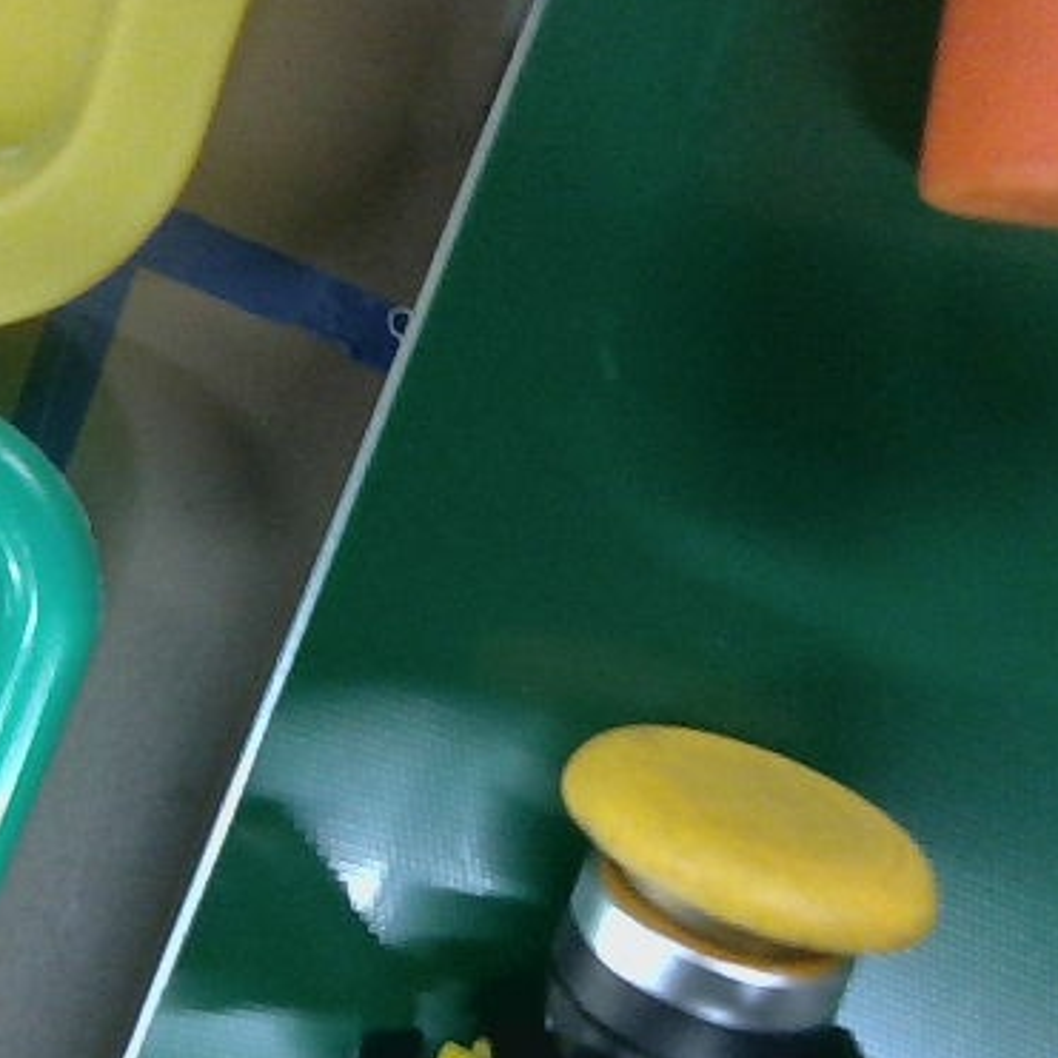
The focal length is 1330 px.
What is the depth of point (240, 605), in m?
0.209
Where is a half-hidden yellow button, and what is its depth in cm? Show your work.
Position in the image: (717, 822)
Edges: (575, 755), (930, 925)
Size in the image = sqrt((930 - 575)**2 + (925 - 755)**2) = 394 px
Real size ~ 3.9 cm
Depth = focal length * real size / size in the image = 1330 * 3.9 / 394 = 13.2 cm
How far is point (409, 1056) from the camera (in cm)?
13.9
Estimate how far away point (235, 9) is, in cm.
16.2
